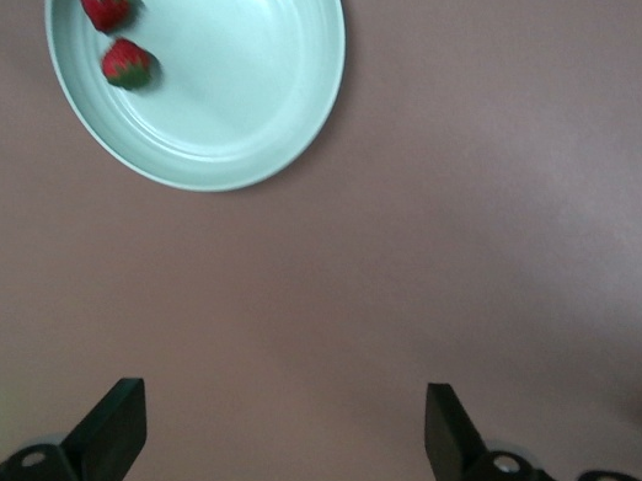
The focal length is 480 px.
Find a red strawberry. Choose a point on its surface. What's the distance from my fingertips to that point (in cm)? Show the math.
Where the fingertips would meet: at (286, 409), depth ~ 16.4 cm
Red strawberry: at (124, 63), depth ~ 31.2 cm
Forward = object depth - fingertip depth = 31.2 - 16.4 = 14.8 cm
Right of the fingertips ~ -11.6 cm
Down from the fingertips ~ -17.1 cm
Distance = sqrt(forward**2 + right**2 + down**2) = sqrt(14.8**2 + (-11.6)**2 + (-17.1)**2) = 25.4 cm
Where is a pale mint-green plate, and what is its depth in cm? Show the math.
Location: (240, 21)
Edge pixels: (53, 59), (343, 59)
Size in pixels = 343 - 53 = 290 px
Physical size ~ 19.7 cm
Depth = focal length * physical size / size in pixels = 480 * 19.7 / 290 = 32.6 cm
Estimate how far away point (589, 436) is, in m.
0.427
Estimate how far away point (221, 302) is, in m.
0.408
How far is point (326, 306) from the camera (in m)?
0.402
